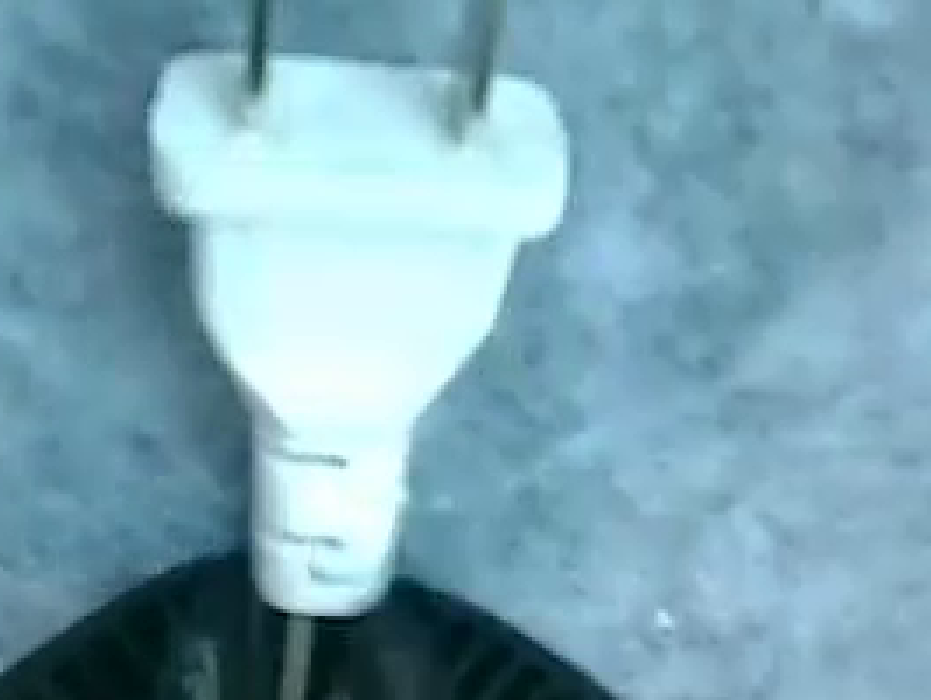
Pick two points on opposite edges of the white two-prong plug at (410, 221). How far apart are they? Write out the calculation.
Real size: about 2.4 cm
Opposite edges: (194, 272), (565, 186)
Size in pixels = sqrt((565 - 194)^2 + (272 - 186)^2) = 381 px
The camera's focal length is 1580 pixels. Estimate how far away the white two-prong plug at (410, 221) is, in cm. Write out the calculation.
Depth = focal length * real size / size in pixels = 1580 * 2.4 / 381 = 10.0 cm
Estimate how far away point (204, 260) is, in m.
0.10
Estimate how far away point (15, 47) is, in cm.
10.2
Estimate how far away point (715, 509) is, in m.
0.12
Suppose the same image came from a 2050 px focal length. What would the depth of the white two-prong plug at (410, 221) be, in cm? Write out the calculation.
Depth = focal length * real size / size in pixels = 2050 * 2.4 / 381 = 12.9 cm
